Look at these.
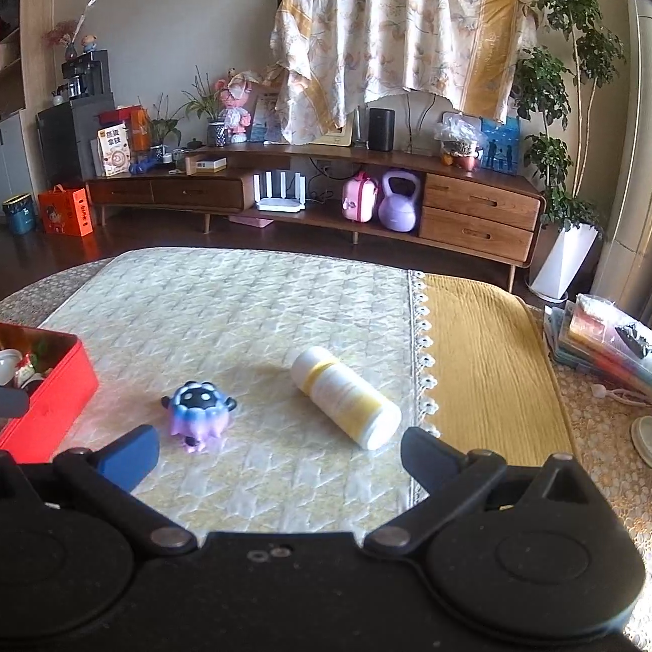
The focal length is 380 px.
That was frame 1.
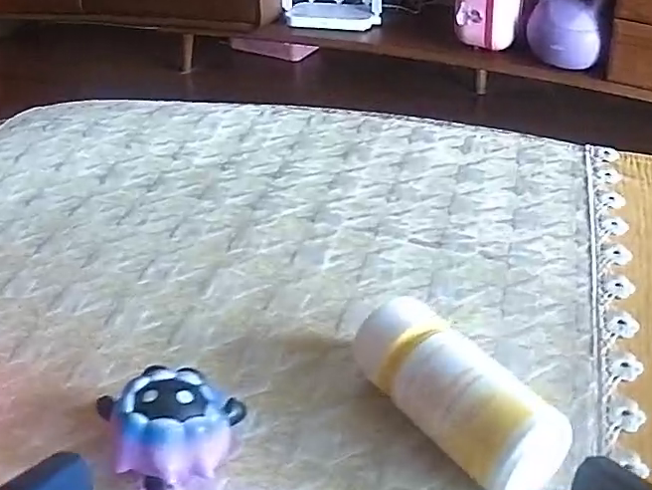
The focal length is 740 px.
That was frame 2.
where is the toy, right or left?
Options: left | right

left

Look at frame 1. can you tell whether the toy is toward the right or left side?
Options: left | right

left

